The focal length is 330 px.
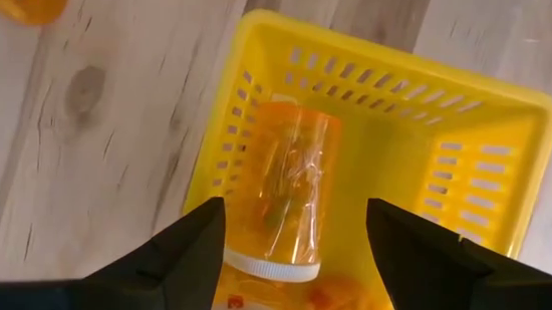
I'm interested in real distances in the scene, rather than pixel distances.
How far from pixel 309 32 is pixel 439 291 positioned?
0.08 meters

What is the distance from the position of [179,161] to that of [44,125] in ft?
0.24

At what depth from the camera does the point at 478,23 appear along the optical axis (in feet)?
0.54

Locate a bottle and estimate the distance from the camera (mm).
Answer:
(288, 196), 131 mm

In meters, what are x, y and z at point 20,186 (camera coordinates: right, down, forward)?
(-0.133, 0.016, 0.166)

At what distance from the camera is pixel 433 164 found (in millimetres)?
163

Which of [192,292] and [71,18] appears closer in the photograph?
[192,292]

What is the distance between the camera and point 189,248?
71 millimetres

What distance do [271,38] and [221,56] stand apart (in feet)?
0.18

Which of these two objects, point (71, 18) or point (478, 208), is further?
point (71, 18)

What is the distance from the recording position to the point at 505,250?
0.368ft

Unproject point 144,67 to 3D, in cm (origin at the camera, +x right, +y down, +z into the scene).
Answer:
(-6.7, -4.5, 16.4)

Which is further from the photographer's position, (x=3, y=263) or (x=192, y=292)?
(x=3, y=263)

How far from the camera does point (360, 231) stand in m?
0.17

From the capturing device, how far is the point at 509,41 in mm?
166

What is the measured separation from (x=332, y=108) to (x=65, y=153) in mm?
139

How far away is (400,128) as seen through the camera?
165 mm

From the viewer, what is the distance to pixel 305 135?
13.3 cm
